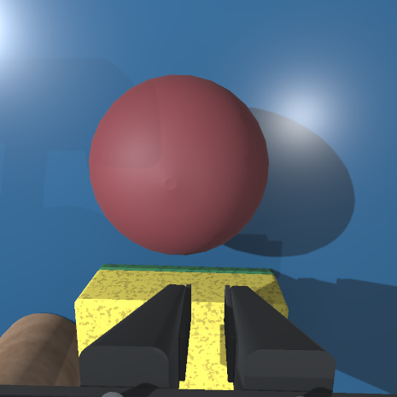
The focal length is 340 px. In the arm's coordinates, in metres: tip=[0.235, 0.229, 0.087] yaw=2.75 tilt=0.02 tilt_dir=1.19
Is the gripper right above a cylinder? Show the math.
Cylinder: pixel (31, 354)
Going straight down, the gripper lands at: (209, 241)
Error right in the image ≈ -0.080 m
Error up in the image ≈ -0.045 m
Image right, in the arm's axes = (cos(yaw), sin(yaw)) = (cos(2.75), sin(2.75)) = (-0.924, 0.382)
Image up, in the arm's axes = (-sin(yaw), cos(yaw)) = (-0.382, -0.924)
Move = error right · image right + error up · image up = -0.080 · (-0.924, 0.382) + (-0.045) · (-0.382, -0.924) = (0.091, 0.011) m
New position = tip + move = (0.235, 0.229) + (0.091, 0.011) = (0.326, 0.240) m
Length of the move = √(0.091² + 0.011²) = 0.092 m
Lined up (within 0.02 m)? 0.092 ≥ 0.02, so no
